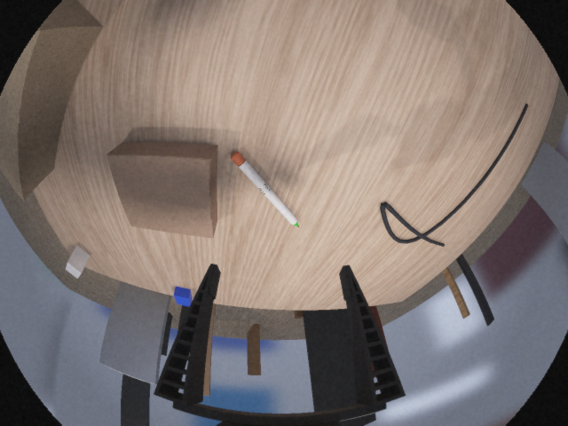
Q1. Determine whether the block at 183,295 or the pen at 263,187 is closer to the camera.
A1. pen

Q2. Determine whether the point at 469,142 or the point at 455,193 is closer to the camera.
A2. point at 469,142

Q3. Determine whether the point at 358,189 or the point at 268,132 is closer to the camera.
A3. point at 268,132

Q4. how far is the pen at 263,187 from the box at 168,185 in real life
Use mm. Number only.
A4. 87

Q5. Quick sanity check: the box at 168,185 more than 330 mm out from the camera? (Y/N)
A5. N

